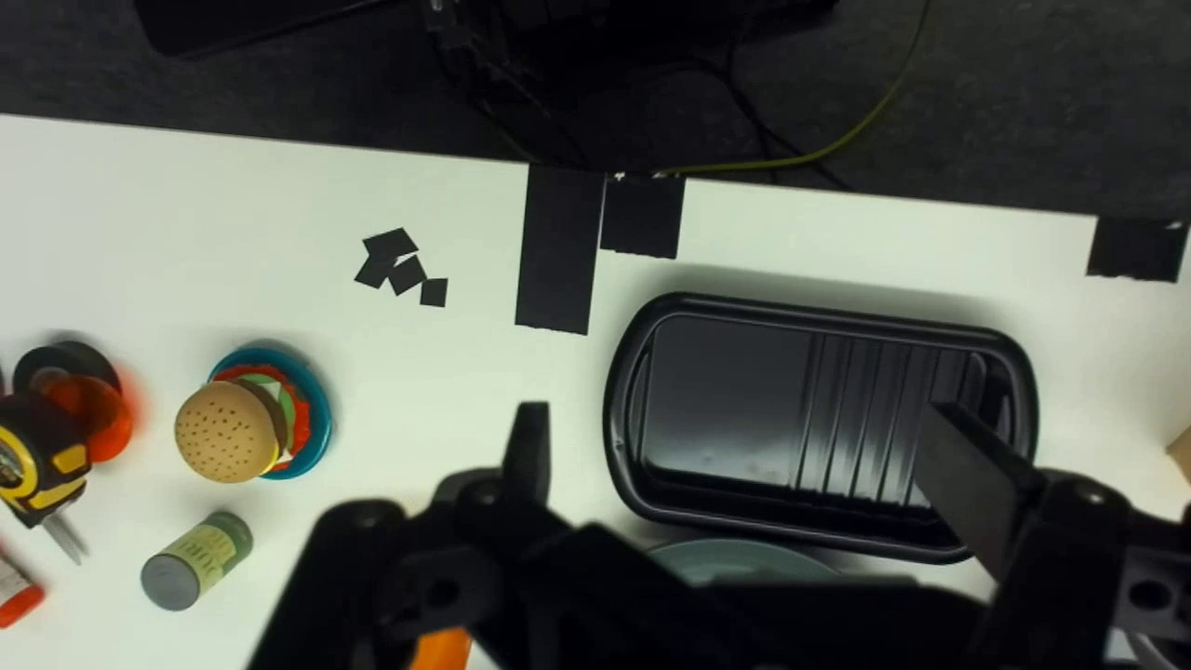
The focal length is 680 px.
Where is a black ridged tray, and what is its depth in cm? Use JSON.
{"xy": [725, 400], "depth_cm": 44.6}
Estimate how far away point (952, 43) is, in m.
1.084
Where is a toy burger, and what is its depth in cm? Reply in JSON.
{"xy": [229, 432], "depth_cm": 43.2}
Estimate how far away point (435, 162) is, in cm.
44.2
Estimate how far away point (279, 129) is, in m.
1.274
